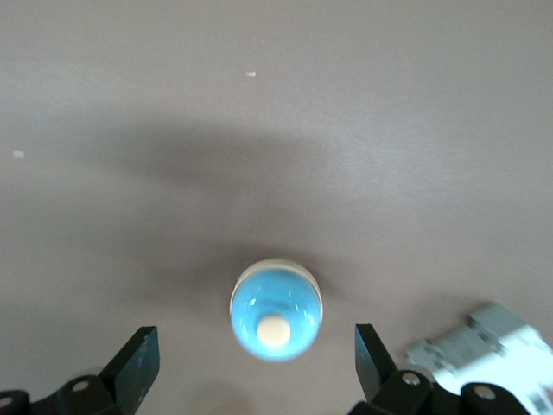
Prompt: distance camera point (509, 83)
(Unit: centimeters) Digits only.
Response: 20.9

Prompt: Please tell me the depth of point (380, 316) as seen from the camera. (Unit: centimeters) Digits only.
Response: 23.7

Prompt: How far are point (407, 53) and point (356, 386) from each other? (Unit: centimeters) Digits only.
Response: 23.4

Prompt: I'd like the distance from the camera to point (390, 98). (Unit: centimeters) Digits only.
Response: 21.3

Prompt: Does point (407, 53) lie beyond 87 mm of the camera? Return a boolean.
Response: True

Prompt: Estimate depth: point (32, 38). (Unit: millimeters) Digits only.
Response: 214

